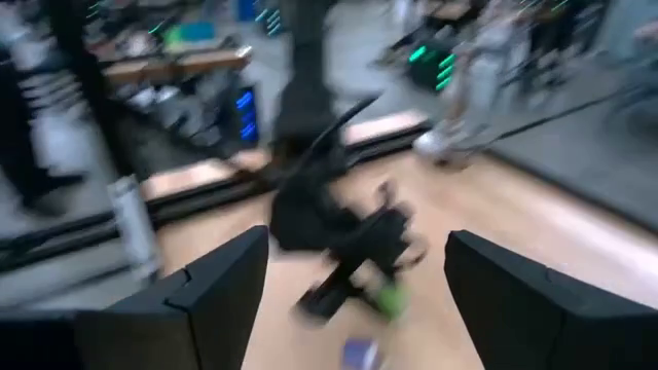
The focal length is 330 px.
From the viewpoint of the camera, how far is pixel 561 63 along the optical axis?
11.303 ft

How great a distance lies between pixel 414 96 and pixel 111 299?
3664 mm

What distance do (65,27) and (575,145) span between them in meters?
3.280

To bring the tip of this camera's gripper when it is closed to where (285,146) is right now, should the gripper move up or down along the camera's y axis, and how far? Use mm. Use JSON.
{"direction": "up", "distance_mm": 56}

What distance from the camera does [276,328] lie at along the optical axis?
1.397ft

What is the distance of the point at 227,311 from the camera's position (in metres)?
0.074

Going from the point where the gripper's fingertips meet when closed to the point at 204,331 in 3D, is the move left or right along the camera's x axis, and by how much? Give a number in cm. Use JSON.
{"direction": "left", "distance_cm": 3.4}

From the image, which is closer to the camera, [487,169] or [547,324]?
[547,324]

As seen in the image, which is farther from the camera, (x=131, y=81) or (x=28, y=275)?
(x=131, y=81)

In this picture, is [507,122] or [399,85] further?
[399,85]

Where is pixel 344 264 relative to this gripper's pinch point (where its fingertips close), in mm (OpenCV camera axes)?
(8, 68, 242)

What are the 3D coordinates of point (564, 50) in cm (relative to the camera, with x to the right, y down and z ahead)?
(242.9, -134.7, 338.5)

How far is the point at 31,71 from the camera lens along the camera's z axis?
150.2 centimetres

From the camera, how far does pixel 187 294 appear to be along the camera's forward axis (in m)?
0.062

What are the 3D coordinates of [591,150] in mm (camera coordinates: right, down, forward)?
(2095, -253, 2624)

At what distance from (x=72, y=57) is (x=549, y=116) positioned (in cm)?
374.5

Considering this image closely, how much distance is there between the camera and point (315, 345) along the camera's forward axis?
16.00 inches

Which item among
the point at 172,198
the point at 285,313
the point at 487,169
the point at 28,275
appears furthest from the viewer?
the point at 487,169

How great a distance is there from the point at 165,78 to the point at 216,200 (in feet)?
4.045

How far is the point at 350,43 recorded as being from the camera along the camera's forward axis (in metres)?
4.886

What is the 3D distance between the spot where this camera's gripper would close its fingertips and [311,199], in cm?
18.9

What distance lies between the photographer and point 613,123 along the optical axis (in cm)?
302.6

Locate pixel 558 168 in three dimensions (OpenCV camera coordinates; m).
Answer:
(1.680, -0.105, 2.406)

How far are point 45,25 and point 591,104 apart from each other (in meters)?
4.405

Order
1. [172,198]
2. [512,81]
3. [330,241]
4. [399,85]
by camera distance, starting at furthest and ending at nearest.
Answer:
[399,85]
[512,81]
[172,198]
[330,241]

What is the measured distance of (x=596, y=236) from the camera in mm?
562

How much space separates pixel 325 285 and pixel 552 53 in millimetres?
4051
